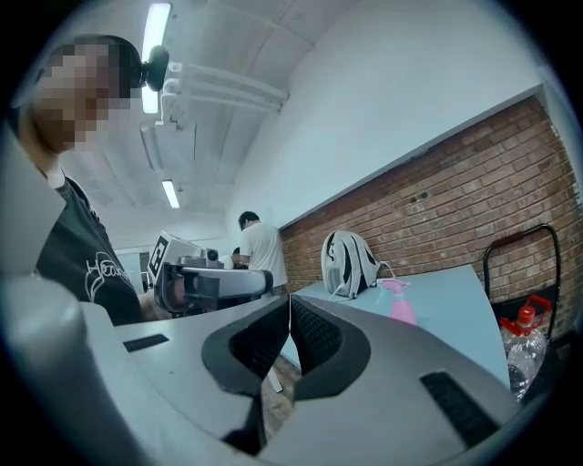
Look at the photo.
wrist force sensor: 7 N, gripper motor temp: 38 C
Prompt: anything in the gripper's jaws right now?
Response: No, the black jaws look empty.

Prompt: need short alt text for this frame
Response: Wrist-camera view of a brick-walled workroom

Prompt: Quick one: depth of the spot at (251,259)?
Response: 1.36 meters

Prompt: Is the spot at (318,266) farther from the camera than the spot at (291,232), or is it the other way around?
Response: the spot at (291,232)

Prompt: Which is nearer in depth, the spot at (314,240) or the spot at (259,172)?
Response: the spot at (314,240)

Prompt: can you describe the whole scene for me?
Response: A fisheye view looks past black gripper jaws into a white room with a brick wall on the right. A person with a device on their head stands at the left near some equipment, and someone in a light top is further back. A light blue table holds a white and grey backpack and a pink spray bottle, with a clear red-topped container at the far right.

Prompt: Is the spot at (199,242) nearer the camera than the backpack at (351,264) is? (Y/N)
Response: N

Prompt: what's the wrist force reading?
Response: 7 N

